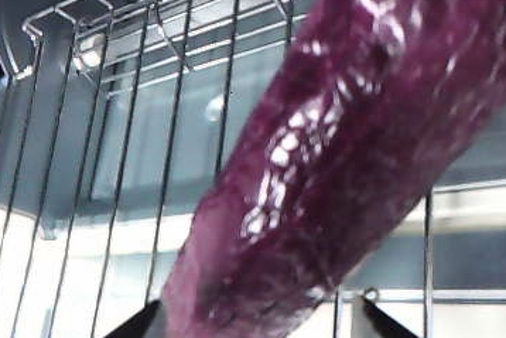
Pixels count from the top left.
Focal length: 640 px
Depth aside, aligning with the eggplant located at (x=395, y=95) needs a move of 2.3 centimeters to the right and 4.8 centimeters up.
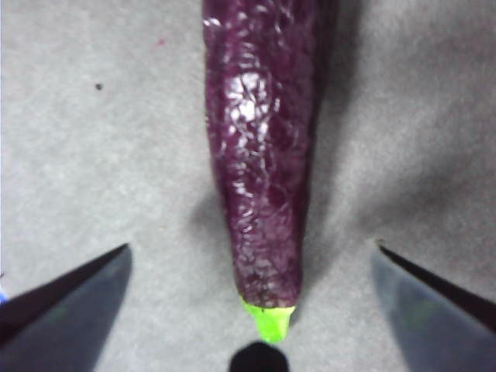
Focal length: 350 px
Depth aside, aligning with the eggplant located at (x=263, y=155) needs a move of 0.3 centimeters to the right and 4.2 centimeters up.
